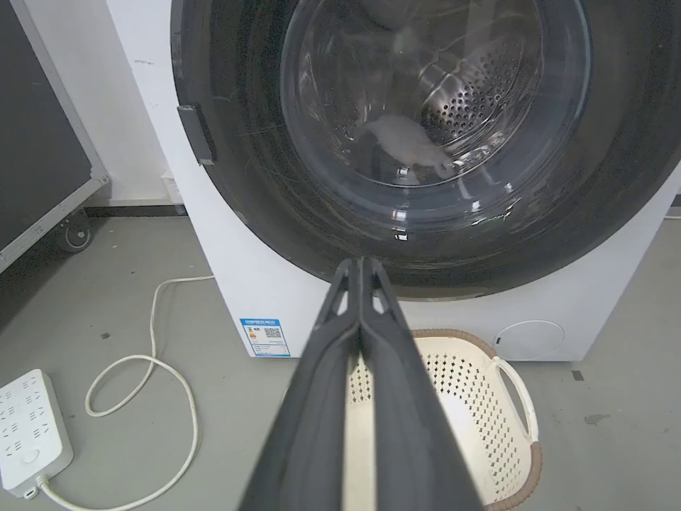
In the real scene, the spot at pixel column 345, row 226 and the white power strip at pixel column 30, row 430 are separated by six hundred seventy-five millimetres, point to point.
Comparing how far the white power strip at pixel column 30, row 430 and the spot at pixel column 421, row 222 are from the camera, the farther is the white power strip at pixel column 30, row 430.
The difference in camera distance, the spot at pixel column 62, row 94 minus the spot at pixel column 345, row 226, is five hundred twenty-two millimetres.
The estimated depth of the spot at pixel column 442, row 94 from the camera is three hundred seventy-four millimetres.
The range from the camera to the spot at pixel column 581, row 284 is four hundred seventy-one millimetres.
Seen from the camera, the spot at pixel column 10, row 144 lies at a depth of eight hundred thirty-seven millimetres.
Measured in 3D, the distance from the spot at pixel column 421, row 222 to the spot at pixel column 62, row 94 is one thousand eighty-four millimetres.
From where the picture was taken, the spot at pixel column 123, row 19 is about three hundred thirty-three millimetres away.
